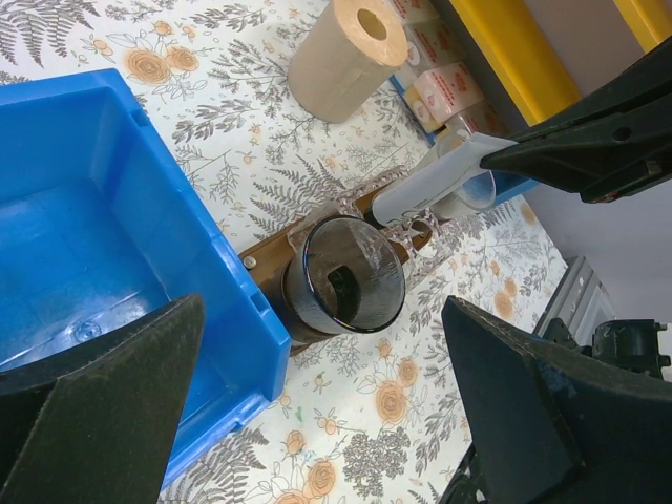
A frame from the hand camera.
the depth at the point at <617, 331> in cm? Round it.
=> 50
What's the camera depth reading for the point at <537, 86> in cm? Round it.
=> 55
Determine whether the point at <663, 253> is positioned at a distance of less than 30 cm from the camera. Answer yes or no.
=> no
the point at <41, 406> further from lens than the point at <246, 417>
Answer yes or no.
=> no
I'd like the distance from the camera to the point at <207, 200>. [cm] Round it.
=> 38
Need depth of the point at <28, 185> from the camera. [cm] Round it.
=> 29
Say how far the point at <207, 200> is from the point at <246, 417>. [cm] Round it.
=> 20
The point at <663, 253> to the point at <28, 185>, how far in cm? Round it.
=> 88
